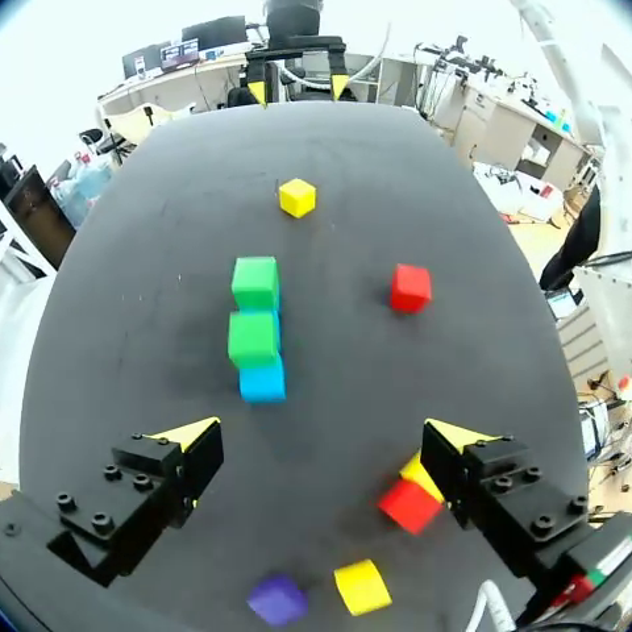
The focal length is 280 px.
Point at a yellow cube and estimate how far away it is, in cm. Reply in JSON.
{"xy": [298, 196], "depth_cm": 28.8}
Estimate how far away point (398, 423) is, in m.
0.210
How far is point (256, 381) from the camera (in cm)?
19.1
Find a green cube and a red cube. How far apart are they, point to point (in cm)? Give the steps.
Green cube: pixel (253, 277), depth ≈ 19.8 cm
Red cube: pixel (411, 282), depth ≈ 23.8 cm
Difference in the image plane ≈ 13.1 cm
Depth difference = 23.8 − 19.8 = 4.0 cm
Straight-line distance = √(difference in the image plane² + depth difference²) = √(13.1² + 4.0²) = 13.7 cm
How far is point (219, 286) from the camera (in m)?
0.265
